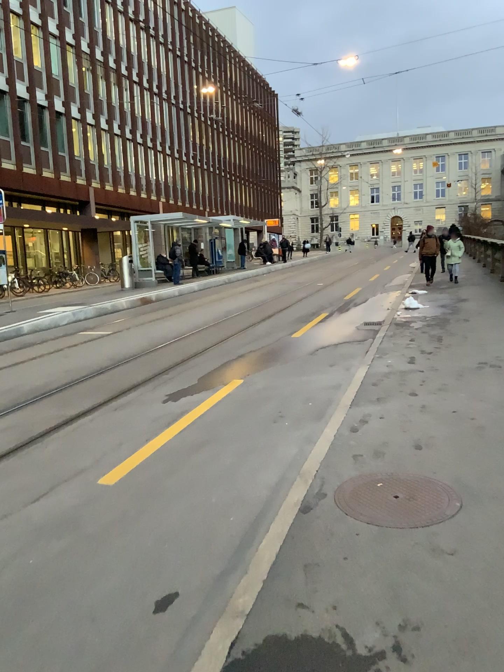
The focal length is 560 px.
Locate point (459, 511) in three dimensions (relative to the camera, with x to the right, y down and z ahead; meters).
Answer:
(1.17, 1.03, 3.13)

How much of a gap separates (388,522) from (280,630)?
1019mm

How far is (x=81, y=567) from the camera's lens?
3031 millimetres

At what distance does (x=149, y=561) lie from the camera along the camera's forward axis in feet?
9.97

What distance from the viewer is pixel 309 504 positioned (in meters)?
3.40

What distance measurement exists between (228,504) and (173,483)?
578mm

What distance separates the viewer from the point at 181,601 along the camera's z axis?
2.67 metres

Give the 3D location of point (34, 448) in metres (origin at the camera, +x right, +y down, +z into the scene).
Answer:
(-1.87, 1.04, 4.83)

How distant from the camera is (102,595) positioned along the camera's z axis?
2.77 metres

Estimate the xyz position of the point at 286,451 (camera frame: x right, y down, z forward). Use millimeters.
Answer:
(280, 978, 4449)

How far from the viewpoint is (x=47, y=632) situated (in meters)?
2.51

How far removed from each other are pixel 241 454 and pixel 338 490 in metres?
1.15

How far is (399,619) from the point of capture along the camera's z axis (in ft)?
7.57

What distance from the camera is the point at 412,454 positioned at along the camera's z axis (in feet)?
13.1

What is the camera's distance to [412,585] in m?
2.52

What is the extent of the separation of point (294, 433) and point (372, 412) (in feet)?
2.42
